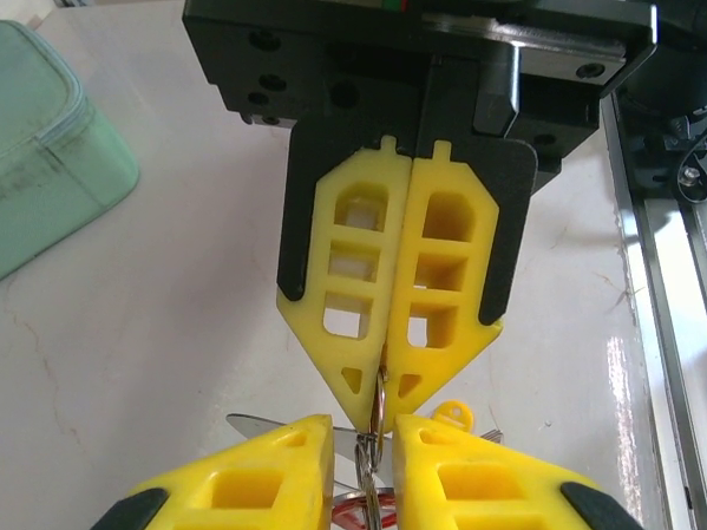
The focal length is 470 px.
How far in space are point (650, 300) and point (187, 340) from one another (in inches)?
12.10

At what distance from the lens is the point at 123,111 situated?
1.629 ft

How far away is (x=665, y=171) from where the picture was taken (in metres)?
0.331

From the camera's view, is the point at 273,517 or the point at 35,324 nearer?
the point at 273,517

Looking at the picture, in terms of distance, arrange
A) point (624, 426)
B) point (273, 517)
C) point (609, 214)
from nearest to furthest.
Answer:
point (273, 517), point (624, 426), point (609, 214)

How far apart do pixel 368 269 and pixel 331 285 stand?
10mm

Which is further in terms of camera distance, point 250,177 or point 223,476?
point 250,177

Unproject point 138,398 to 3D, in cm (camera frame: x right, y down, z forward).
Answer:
(-14.3, 8.9, 30.7)

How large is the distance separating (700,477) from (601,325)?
0.297 ft

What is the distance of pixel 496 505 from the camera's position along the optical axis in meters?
0.060

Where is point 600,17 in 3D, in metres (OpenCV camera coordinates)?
(0.053, -0.053, 0.098)

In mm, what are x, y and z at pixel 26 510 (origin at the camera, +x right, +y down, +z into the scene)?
(-197, 148, 278)

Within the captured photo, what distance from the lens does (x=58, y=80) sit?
37.6 centimetres

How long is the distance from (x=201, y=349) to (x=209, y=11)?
262mm

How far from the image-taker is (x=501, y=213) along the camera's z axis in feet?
0.320

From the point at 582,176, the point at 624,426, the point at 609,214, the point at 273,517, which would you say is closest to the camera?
the point at 273,517

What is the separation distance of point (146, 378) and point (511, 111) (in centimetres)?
30.0

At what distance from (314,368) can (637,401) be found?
0.189m

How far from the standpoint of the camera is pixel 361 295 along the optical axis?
99 millimetres

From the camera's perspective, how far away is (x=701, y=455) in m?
0.238

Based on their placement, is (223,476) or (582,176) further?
(582,176)

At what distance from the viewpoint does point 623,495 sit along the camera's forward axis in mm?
234

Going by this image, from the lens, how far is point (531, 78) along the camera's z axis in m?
0.113
